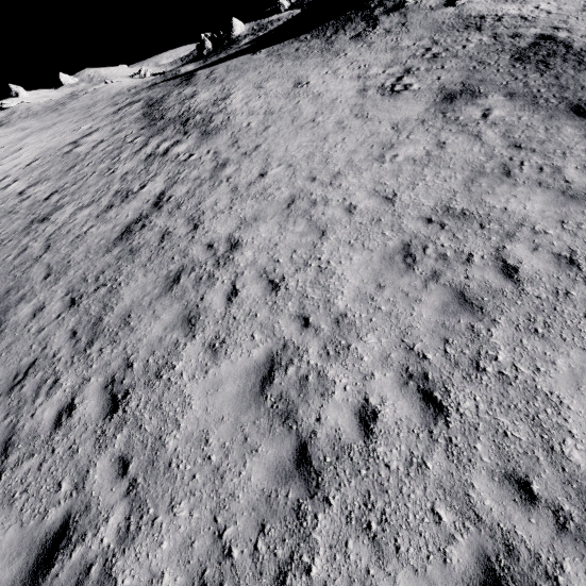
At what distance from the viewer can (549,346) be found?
5690 mm

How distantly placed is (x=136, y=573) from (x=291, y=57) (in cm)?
2703

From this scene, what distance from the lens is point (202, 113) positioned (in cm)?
1868

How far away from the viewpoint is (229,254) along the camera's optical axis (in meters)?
9.19

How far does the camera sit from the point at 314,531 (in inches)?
178

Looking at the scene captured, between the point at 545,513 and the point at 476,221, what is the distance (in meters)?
5.89

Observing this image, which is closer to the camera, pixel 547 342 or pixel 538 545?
pixel 538 545

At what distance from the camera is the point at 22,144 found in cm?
2351

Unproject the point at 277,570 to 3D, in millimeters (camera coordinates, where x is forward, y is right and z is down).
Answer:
(4315, -208, 3427)

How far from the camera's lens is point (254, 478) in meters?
5.14

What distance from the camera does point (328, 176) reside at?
11.0 meters

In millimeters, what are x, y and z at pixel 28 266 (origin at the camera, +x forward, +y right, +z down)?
(11011, -8974, -910)

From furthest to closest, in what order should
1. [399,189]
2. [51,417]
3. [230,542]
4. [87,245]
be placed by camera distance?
[87,245] → [399,189] → [51,417] → [230,542]

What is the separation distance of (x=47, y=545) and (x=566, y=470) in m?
7.27

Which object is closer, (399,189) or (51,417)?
(51,417)

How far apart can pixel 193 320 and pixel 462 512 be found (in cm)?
587

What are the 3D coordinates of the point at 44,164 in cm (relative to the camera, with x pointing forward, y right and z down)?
(1849, -1426, -738)

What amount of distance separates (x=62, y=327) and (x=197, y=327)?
12.9ft

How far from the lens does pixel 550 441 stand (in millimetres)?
4771

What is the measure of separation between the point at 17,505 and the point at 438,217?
1019cm

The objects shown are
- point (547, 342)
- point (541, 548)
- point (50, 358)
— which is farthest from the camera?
point (50, 358)

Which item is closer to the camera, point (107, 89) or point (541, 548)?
point (541, 548)

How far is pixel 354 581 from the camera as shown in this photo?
4.12m
